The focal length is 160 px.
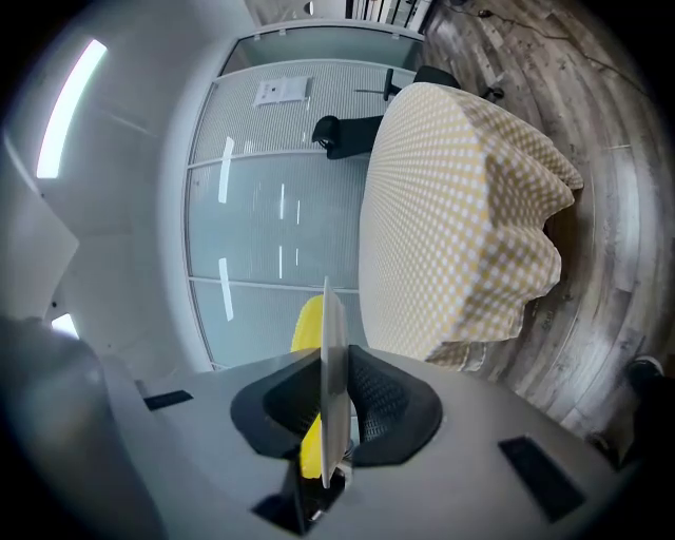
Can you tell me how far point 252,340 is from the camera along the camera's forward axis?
54.98 inches

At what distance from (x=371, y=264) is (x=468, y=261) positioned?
0.544 meters

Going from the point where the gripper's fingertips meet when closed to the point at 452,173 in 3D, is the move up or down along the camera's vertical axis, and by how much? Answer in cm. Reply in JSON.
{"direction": "up", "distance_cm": 19.1}

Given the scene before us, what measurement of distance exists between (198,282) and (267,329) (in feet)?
2.746

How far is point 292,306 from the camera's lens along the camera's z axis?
132.0 centimetres

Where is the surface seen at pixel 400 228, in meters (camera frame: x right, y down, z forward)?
(0.161, -0.105, 0.392)

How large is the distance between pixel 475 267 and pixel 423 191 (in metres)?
0.190

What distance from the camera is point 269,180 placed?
43.32 inches

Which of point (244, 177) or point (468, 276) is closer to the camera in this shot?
point (468, 276)

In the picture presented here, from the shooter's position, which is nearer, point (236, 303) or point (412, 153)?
point (412, 153)

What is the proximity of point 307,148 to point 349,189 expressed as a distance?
1.540 ft

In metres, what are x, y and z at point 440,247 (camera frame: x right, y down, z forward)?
(0.160, -0.034, 0.224)

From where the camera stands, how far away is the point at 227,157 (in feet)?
3.393

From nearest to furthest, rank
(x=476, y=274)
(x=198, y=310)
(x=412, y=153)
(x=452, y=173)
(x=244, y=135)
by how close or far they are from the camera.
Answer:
(x=476, y=274) < (x=452, y=173) < (x=412, y=153) < (x=244, y=135) < (x=198, y=310)

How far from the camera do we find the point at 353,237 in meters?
1.207

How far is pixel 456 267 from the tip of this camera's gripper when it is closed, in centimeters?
19.2

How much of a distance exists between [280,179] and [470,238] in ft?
4.267

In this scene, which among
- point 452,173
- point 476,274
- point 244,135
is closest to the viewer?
point 476,274

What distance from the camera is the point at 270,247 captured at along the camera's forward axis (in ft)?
3.978

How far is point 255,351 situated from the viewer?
1428 mm

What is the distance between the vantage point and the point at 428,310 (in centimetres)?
24.5

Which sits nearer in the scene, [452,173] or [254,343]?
[452,173]

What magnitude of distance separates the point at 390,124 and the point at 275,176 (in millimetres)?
973

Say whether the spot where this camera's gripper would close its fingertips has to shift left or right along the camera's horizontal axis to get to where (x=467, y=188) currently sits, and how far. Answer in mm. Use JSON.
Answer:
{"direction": "right", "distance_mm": 171}

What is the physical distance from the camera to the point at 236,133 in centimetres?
98.8

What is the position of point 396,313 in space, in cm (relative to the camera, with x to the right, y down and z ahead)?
(15.0, 11.8, 39.3)

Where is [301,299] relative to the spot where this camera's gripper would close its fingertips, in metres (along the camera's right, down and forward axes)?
(-0.307, 0.203, 1.200)
